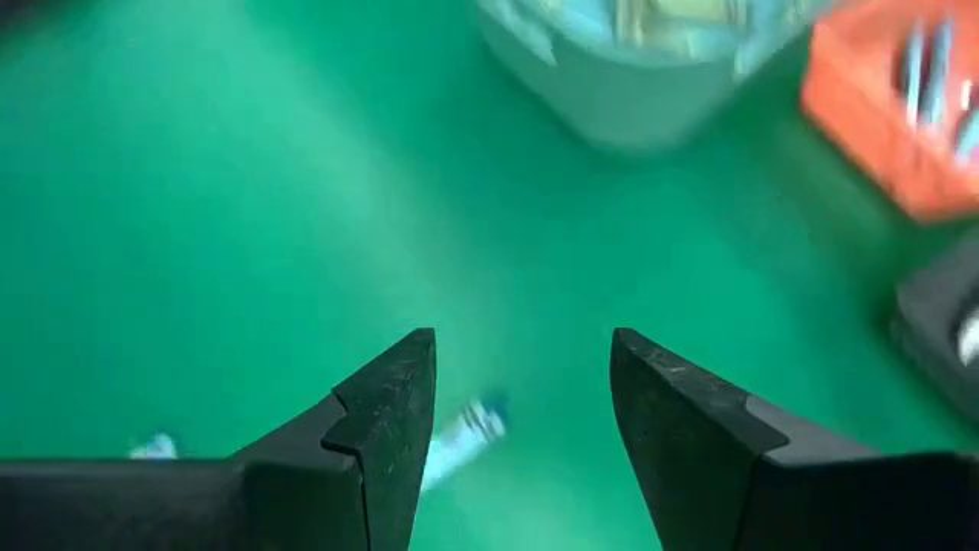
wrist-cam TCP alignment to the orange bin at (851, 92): Right by 0.164 m; up by 0.053 m.
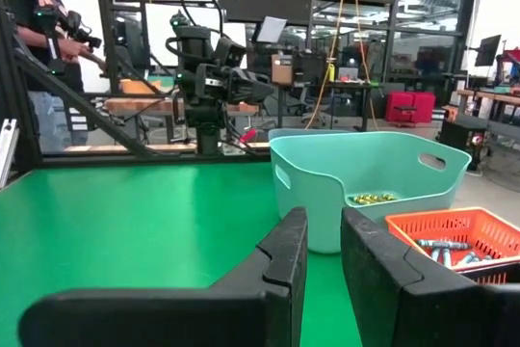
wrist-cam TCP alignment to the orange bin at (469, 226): Right by 0.221 m; down by 0.163 m.
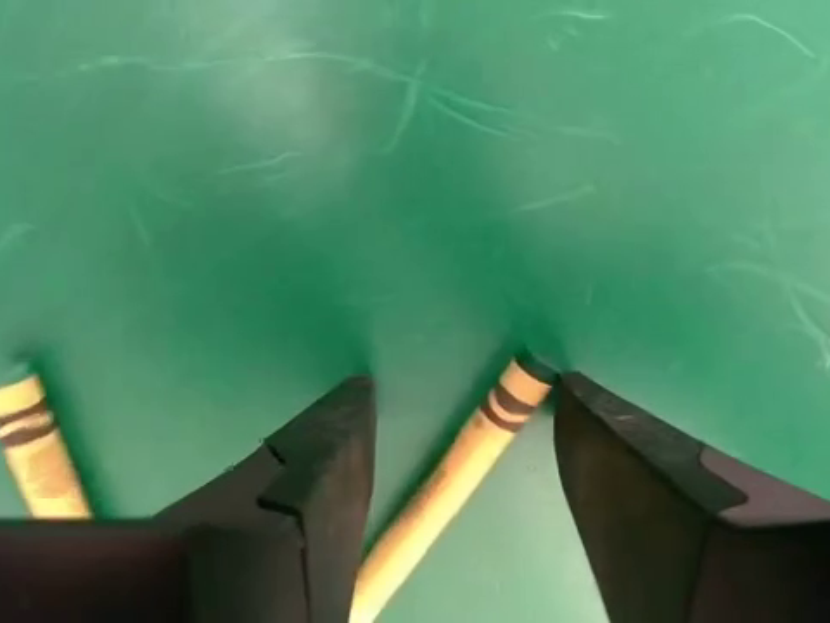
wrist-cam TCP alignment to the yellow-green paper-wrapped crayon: Left by 0.088 m; down by 0.000 m.
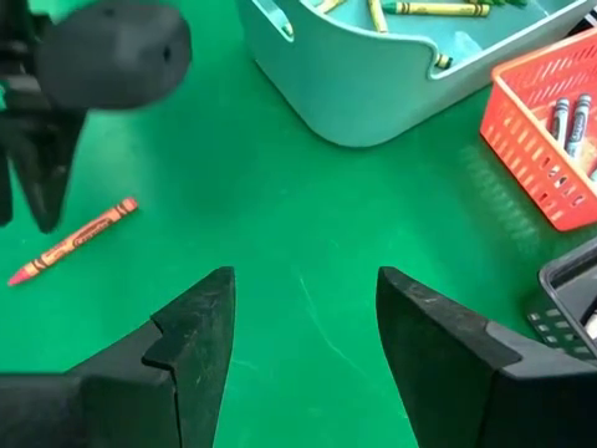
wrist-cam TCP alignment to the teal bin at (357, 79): Right by 0.032 m; up by 0.050 m.
